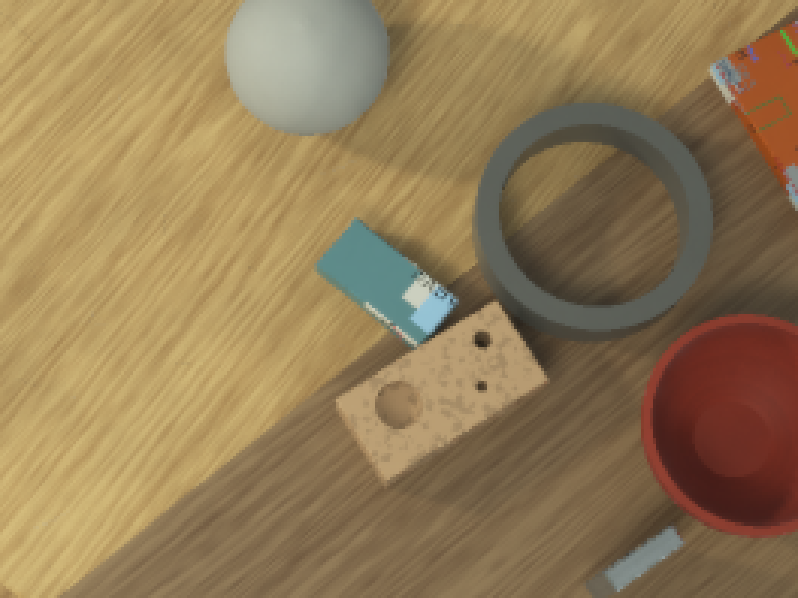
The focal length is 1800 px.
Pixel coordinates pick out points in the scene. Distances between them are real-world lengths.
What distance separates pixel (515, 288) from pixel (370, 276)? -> 5.8 cm
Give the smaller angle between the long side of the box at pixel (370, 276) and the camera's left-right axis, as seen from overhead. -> 39°
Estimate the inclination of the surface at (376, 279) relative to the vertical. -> 90°
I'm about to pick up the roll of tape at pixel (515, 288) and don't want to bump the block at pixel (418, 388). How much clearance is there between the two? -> 0.5 cm
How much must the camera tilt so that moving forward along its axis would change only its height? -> 13°
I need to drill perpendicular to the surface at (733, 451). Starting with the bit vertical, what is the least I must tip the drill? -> 0°
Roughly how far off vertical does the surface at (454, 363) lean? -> 90°
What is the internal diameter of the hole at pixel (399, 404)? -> 1.9 cm
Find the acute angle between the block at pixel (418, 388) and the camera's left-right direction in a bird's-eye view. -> 32°
